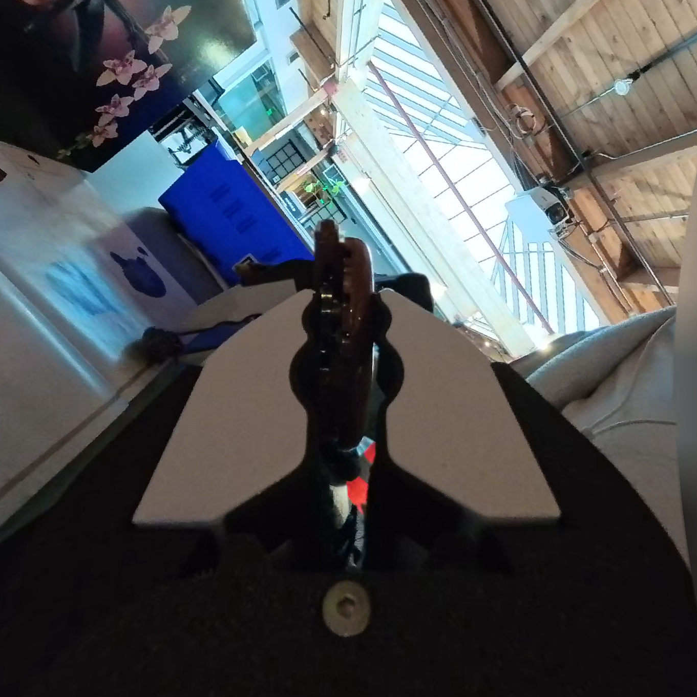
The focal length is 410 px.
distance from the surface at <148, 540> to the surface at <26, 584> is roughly 1.5 centimeters
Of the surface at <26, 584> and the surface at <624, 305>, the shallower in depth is the surface at <26, 584>.
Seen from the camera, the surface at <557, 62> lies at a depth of 339.2 centimeters.
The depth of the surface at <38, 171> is 27.4 centimeters.
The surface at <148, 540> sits 6.3 centimeters from the camera.
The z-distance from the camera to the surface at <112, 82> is 27.2 centimeters.
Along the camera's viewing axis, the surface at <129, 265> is 30.8 centimeters out.
